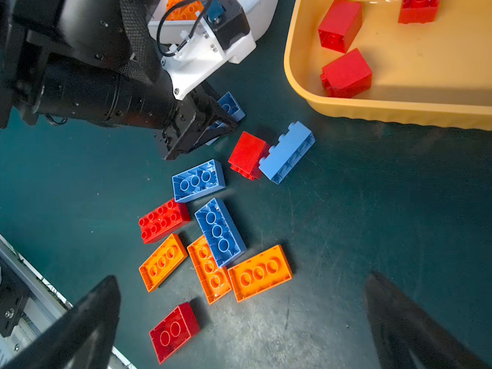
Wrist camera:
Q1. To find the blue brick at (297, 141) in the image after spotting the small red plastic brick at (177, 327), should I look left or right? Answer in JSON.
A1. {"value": "right"}

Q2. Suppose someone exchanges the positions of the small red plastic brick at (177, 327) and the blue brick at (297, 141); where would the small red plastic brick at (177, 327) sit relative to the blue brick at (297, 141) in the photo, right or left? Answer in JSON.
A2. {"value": "right"}

